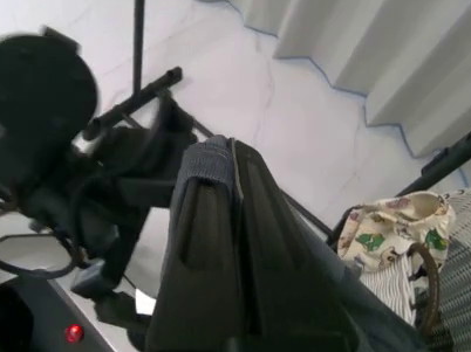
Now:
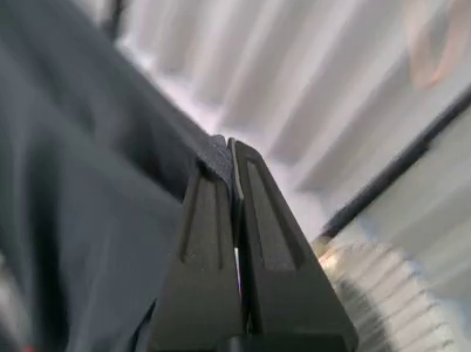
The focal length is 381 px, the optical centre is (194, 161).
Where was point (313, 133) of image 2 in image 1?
[394, 54]
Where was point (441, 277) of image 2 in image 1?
out of view
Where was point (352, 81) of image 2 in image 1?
out of view
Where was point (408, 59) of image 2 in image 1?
out of view
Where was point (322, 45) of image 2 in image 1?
out of view
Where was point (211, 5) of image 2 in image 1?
out of view
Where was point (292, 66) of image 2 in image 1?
out of view
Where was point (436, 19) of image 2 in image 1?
out of view
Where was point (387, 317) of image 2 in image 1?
out of view
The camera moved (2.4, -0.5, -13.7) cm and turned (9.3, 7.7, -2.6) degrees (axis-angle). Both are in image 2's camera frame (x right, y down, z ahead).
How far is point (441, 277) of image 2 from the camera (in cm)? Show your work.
Match in image 1: out of view, so can't triangulate
Depth by eye ≈ 130.3 cm
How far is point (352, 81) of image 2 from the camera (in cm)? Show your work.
Match in image 1: out of view, so can't triangulate
Depth by eye ≈ 125.3 cm
